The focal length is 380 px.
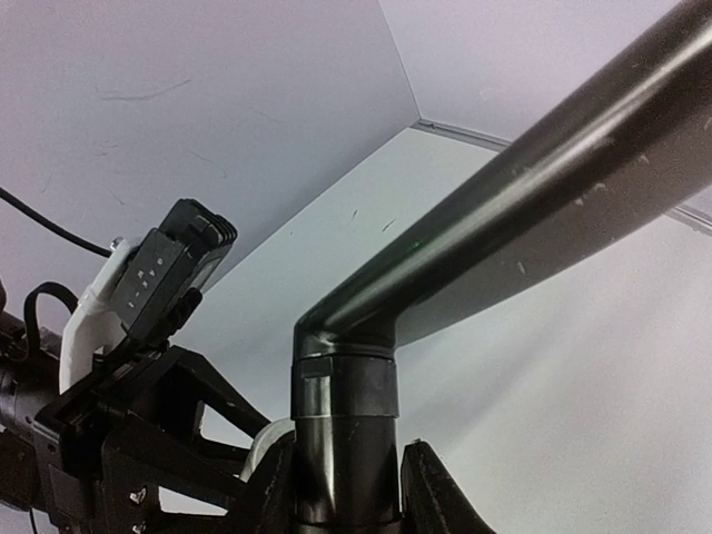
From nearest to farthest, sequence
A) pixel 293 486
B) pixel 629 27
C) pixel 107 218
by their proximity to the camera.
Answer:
pixel 293 486, pixel 629 27, pixel 107 218

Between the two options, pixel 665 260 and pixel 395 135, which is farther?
pixel 395 135

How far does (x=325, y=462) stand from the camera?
78 millimetres

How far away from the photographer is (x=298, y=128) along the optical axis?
55.0 cm

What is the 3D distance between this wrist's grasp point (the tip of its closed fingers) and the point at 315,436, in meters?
0.020

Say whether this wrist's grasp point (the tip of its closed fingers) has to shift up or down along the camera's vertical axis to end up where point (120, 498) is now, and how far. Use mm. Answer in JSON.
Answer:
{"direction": "down", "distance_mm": 35}

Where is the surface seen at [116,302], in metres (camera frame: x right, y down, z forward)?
(-0.083, 0.012, 0.119)

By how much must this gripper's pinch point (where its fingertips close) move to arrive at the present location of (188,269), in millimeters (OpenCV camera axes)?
(-55, -51, 27)

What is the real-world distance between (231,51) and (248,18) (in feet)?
0.173

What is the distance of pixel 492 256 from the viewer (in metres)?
0.063

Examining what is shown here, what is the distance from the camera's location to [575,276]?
0.323 metres

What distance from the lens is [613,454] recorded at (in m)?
0.214

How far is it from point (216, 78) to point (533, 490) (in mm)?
561

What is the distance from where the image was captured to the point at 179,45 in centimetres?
39.6

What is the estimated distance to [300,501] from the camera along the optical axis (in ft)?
0.217

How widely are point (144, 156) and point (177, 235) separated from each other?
399 millimetres

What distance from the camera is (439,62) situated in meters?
0.525

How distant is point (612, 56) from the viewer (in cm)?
29.5

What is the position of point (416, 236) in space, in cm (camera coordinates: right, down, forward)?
(1.3, -0.6, 7.0)

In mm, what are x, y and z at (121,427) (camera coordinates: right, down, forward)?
(-80, 57, 112)

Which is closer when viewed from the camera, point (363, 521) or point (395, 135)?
point (363, 521)

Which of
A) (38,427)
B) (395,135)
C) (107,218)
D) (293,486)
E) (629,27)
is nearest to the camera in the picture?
(293,486)

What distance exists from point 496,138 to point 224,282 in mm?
461

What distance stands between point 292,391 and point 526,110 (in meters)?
0.511

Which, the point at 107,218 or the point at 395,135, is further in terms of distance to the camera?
the point at 395,135

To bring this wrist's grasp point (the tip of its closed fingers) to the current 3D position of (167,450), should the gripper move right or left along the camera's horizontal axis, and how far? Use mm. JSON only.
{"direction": "left", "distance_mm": 67}

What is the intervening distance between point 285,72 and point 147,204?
26.6 centimetres
